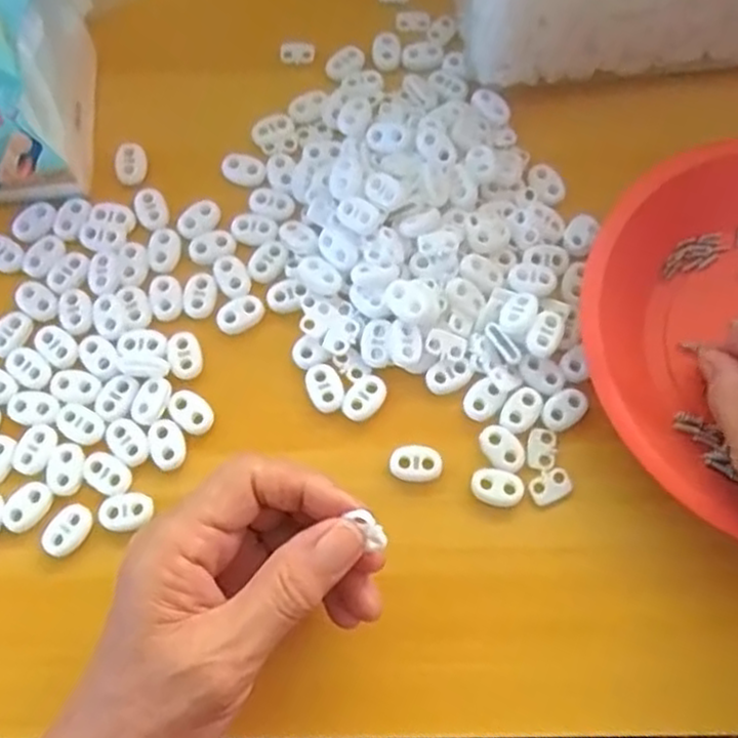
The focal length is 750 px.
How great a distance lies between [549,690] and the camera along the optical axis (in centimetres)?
30.8

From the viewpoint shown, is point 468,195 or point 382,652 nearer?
point 382,652

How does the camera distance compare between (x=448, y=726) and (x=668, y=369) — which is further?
(x=668, y=369)

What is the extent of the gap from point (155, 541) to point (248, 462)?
0.133ft

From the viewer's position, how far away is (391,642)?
1.015 ft

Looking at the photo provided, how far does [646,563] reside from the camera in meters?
0.32

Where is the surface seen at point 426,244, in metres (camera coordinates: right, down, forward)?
(0.027, -0.058, 0.347)

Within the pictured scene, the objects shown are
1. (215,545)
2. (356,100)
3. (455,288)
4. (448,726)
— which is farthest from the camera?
(356,100)

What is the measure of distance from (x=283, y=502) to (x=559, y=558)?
0.430 feet

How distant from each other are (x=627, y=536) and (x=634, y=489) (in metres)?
0.02

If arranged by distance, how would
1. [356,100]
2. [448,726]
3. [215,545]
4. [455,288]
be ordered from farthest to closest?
1. [356,100]
2. [455,288]
3. [448,726]
4. [215,545]

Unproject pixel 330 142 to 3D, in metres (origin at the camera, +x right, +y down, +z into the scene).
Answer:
(-0.020, -0.115, 0.382)

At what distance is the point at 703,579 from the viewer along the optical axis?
31.9 cm

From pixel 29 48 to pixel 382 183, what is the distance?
0.537 feet

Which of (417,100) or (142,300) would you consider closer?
(142,300)

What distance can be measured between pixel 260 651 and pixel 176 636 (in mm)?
28

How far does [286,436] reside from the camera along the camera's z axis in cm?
33.1

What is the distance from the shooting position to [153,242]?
14.18 inches

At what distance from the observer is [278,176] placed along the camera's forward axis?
374mm

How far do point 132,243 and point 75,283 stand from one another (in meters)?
0.03

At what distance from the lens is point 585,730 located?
0.30 metres

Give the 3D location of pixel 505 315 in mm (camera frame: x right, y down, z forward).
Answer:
(62, -24, 340)

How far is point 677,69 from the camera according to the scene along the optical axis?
0.40 meters
